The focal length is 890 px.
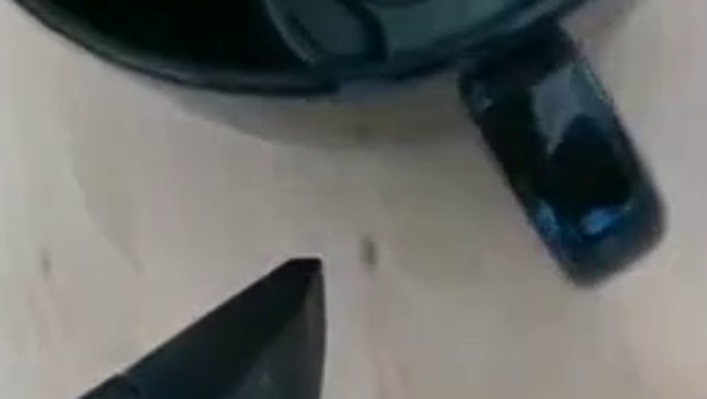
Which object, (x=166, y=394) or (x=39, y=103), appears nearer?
(x=166, y=394)

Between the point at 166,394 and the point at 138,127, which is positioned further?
the point at 138,127

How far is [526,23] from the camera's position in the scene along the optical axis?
10.3 centimetres

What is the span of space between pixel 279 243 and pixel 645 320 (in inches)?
2.97

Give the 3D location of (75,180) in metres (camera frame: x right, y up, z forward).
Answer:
(-0.060, 0.004, 0.201)

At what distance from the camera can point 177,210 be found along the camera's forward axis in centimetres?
19.5

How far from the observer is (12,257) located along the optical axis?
200 mm

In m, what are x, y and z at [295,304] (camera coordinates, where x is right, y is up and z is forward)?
(-0.006, -0.011, 0.093)

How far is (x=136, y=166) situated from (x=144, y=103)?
1.4cm

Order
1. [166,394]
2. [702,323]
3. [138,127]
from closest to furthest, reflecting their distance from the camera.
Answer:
[166,394]
[702,323]
[138,127]

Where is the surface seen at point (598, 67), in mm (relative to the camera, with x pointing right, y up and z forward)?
(52, 28, 184)

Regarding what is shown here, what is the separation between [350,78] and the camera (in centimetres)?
10.5

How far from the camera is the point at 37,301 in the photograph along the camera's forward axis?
196 mm

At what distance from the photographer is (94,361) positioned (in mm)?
191

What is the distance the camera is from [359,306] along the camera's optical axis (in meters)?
0.18

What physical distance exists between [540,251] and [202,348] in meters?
0.11

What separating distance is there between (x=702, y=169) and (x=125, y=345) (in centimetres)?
12.3

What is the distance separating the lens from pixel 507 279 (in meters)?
0.18

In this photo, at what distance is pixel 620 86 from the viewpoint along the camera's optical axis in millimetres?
182

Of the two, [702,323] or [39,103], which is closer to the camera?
[702,323]

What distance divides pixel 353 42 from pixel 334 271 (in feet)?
0.16

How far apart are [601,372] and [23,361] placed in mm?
118

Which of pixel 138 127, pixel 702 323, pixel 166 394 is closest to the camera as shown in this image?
pixel 166 394
